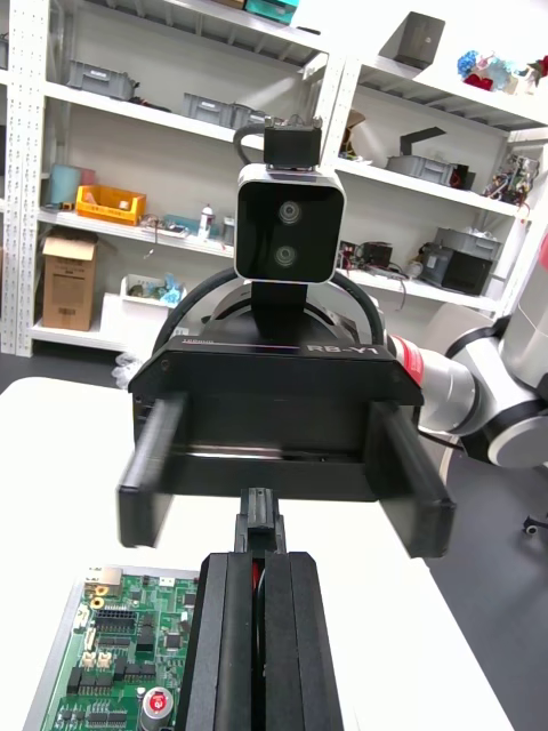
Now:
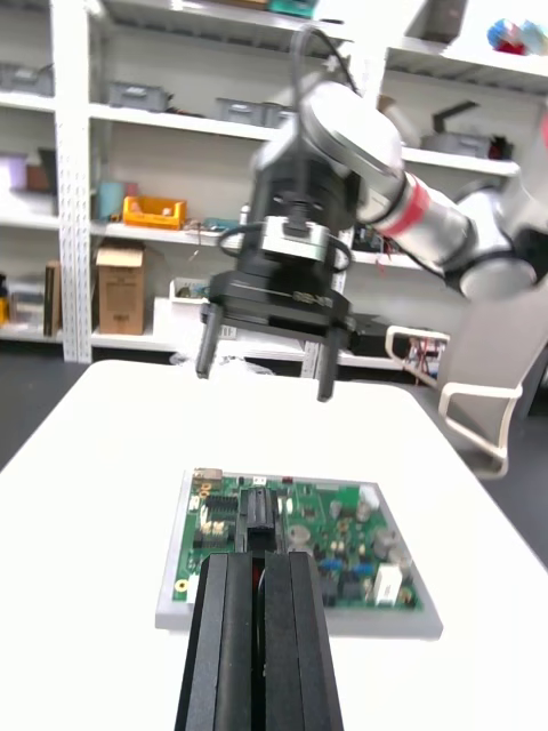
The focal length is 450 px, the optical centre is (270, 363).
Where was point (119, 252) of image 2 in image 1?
[69, 243]
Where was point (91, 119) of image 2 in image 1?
[47, 98]
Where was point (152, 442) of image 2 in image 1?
[68, 487]
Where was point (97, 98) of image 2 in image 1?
[56, 77]
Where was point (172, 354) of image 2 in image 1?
[120, 354]
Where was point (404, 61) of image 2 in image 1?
[377, 79]
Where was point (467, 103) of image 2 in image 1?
[434, 129]
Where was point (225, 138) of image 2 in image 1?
[191, 135]
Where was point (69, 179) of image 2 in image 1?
[18, 160]
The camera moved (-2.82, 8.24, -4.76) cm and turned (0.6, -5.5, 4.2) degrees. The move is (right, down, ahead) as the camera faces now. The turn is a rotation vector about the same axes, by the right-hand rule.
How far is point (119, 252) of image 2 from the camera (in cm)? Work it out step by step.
In image 1: (69, 243)
Lens distortion: small
Corrected for the turn = (69, 243) rotated by (-0.6, 5.5, -4.2) degrees = (112, 265)
Disparity in y = 265 - 252 = 13 px
Pixels from centre = 265 - 363 = -98 px
Depth = (focal length * move down - pixels from centre * move ahead) / disparity = (450 * 8.24 - (-98) * (-4.76)) / 13 = (3708 - 466.48) / 13 = 3241.52 / 13 = 249.3 cm
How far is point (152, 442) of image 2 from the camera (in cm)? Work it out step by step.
In image 1: (68, 487)
Lens distortion: small
Corrected for the turn = (68, 487) rotated by (-0.6, 5.5, -4.2) degrees = (127, 500)
Disparity in y = 500 - 442 = 58 px
Pixels from centre = 500 - 363 = 137 px
Depth = (focal length * move down - pixels from centre * move ahead) / disparity = (450 * 8.24 - 137 * (-4.76)) / 58 = (3708 - (-652.12)) / 58 = 4360.12 / 58 = 75.2 cm
